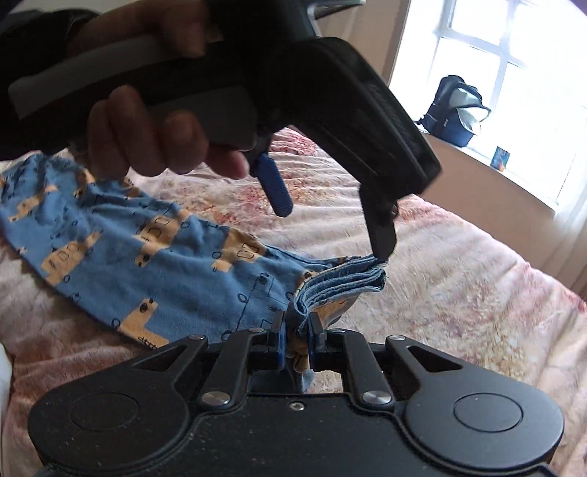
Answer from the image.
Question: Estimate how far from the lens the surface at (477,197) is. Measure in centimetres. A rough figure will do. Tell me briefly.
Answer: The depth of the surface at (477,197) is 125cm.

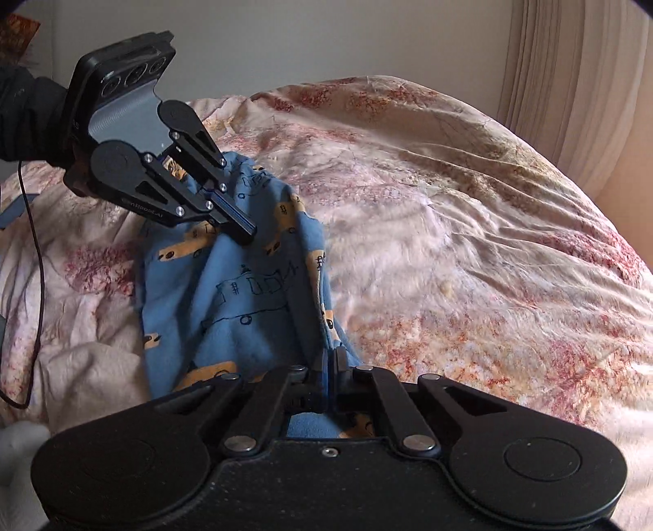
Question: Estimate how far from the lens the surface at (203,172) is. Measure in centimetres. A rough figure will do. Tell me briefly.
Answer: The depth of the surface at (203,172) is 23cm.

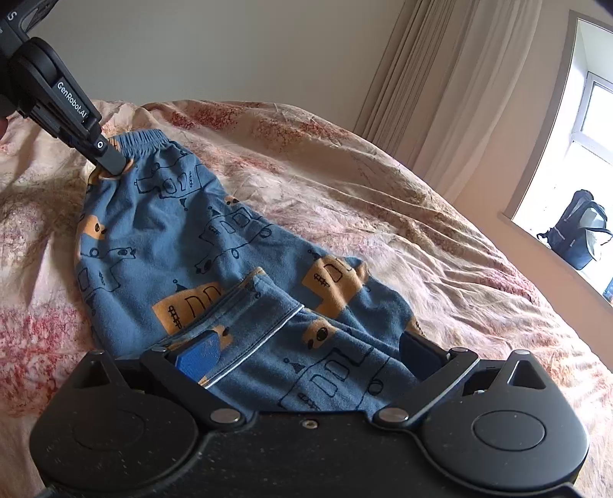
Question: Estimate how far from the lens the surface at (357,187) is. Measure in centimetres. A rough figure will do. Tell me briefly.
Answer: The depth of the surface at (357,187) is 51cm.

